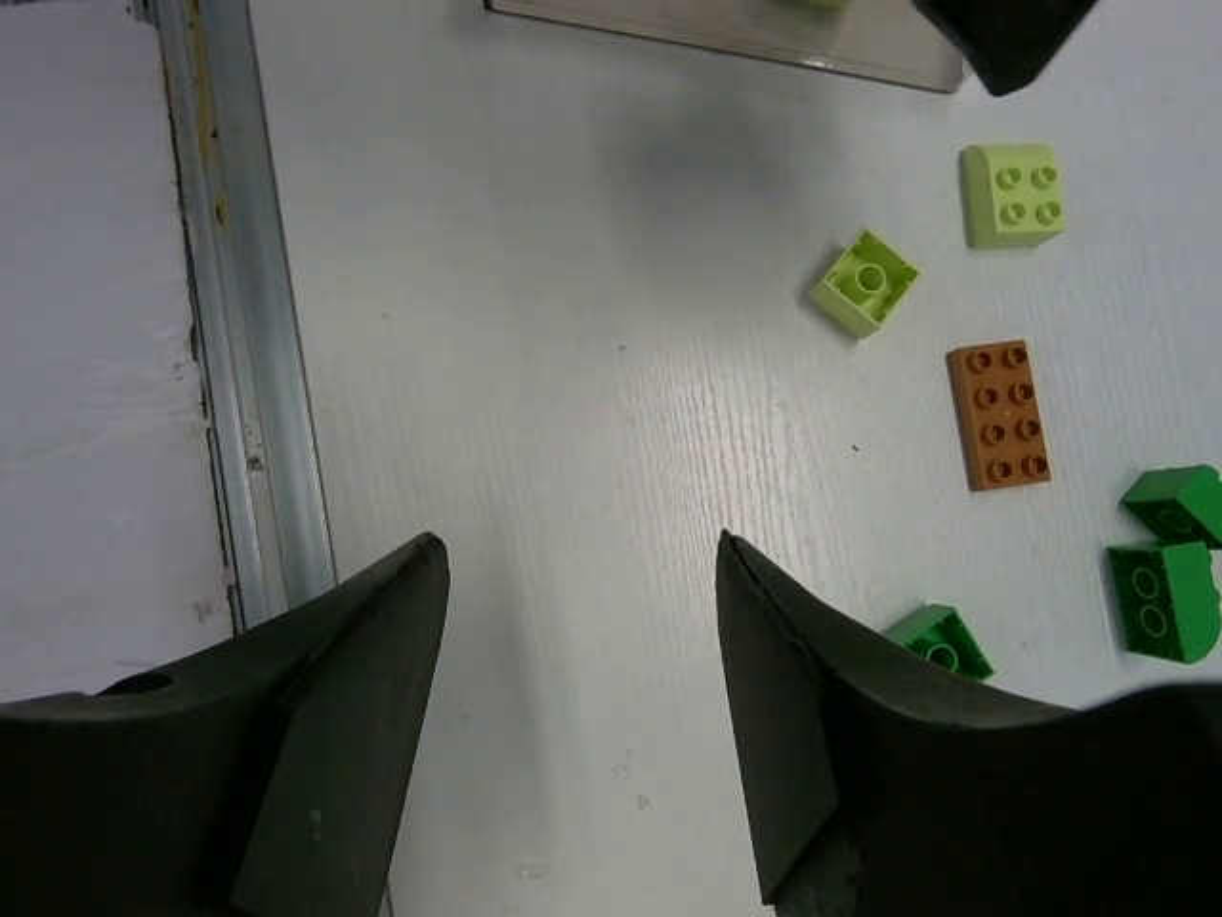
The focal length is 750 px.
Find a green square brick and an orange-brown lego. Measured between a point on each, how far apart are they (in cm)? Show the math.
Green square brick: at (1165, 587), depth ≈ 30.3 cm
Orange-brown lego: at (990, 373), depth ≈ 32.5 cm
Offset across the image ≈ 10.9 cm
Depth offset = 32.5 - 30.3 = 2.2 cm
Straight-line distance = √(offset across the image² + depth offset²) = √(10.9² + 2.2²) = 11.1 cm
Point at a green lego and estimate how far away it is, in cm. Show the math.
Pixel: (1012, 182)
Edges: (1008, 146), (1017, 247)
Apparent size = √((1017 - 1008)² + (247 - 146)²) = 101 px
Real size ≈ 4.4 cm
Depth = focal length × real size / apparent size = 750 × 4.4 / 101 = 32.7 cm
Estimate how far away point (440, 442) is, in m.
0.314
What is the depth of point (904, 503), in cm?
32.6
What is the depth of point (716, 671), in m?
0.314
